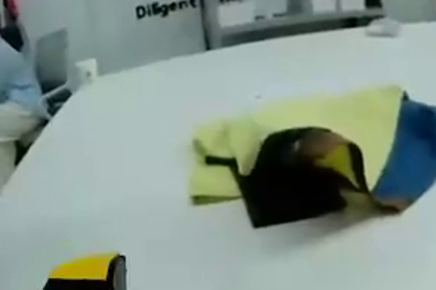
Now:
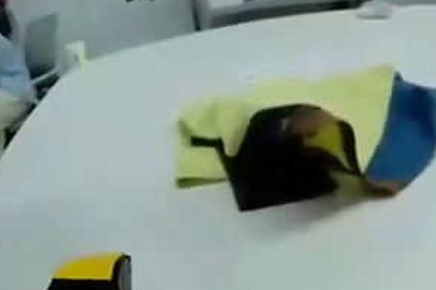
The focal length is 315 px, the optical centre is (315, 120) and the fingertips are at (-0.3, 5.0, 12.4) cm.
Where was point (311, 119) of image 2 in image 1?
[321, 141]
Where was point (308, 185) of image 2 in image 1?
[318, 203]
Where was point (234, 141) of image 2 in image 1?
[247, 161]
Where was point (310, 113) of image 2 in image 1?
[320, 135]
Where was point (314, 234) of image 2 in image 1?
[324, 249]
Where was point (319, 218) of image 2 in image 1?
[330, 234]
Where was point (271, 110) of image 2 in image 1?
[283, 132]
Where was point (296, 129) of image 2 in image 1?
[307, 151]
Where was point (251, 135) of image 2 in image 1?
[264, 156]
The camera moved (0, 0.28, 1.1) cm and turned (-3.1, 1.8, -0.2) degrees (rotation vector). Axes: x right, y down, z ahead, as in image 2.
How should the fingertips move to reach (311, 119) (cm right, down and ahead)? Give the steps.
Same point in image 1: (321, 141)
Lens distortion: small
With the camera's turn undone = (321, 141) rotated by (3.1, -1.8, 0.2) degrees = (311, 124)
Disparity in y = 124 - 119 = 5 px, too small to triangulate
Depth by eye ≈ 22.9 cm
Right of the camera = (x - centre x) × depth / focal length = (311 - 315) × 22.9 / 315 = -0.3 cm
Down from the camera = (y - centre y) × depth / focal length = (119 - 120) × 22.9 / 315 = -0.1 cm
From the fingertips = (right, down, depth) - fingertips = (-0.3, -0.1, 22.9) - (-0.3, 5.0, 12.4) = (0.0, -5.1, 10.5) cm
Between the fingers? no
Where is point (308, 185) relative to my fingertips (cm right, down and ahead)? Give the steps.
Same point in image 1: (318, 203)
Lens distortion: small
With the camera's turn undone = (318, 203) rotated by (3.1, -1.8, 0.2) degrees = (308, 185)
Disparity in x = 308 - 308 = 0 px, too small to triangulate
Depth by eye ≈ 27.3 cm
Right of the camera = (x - centre x) × depth / focal length = (308 - 315) × 27.3 / 315 = -0.6 cm
Down from the camera = (y - centre y) × depth / focal length = (185 - 120) × 27.3 / 315 = 5.6 cm
From the fingertips = (right, down, depth) - fingertips = (-0.6, 5.6, 27.3) - (-0.3, 5.0, 12.4) = (-0.3, 0.6, 14.9) cm
Between the fingers? no
